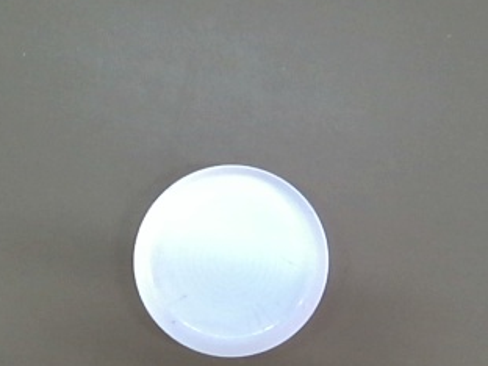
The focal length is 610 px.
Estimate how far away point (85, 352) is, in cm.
59.9
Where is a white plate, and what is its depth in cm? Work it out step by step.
Pixel: (230, 263)
Edge pixels: (133, 261), (329, 261)
Apparent size = 329 - 133 = 196 px
Actual size ≈ 18.7 cm
Distance from the camera = focal length * actual size / apparent size = 610 * 18.7 / 196 = 58.2 cm
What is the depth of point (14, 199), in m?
0.576
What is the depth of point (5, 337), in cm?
59.4
